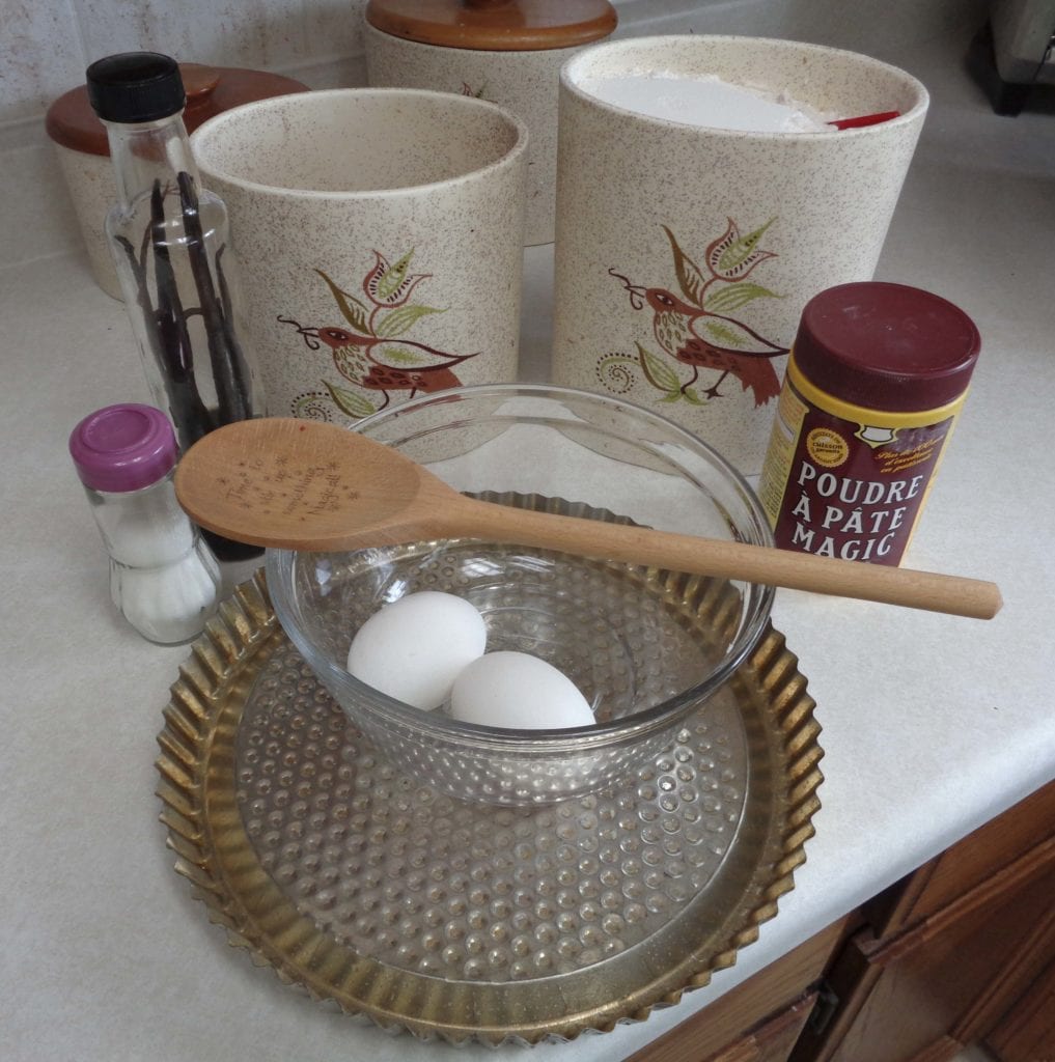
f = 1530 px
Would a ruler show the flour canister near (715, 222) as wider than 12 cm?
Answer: yes
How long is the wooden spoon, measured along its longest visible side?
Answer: It comes to about 32.7 cm.
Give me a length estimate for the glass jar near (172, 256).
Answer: Estimated 21.2 cm.
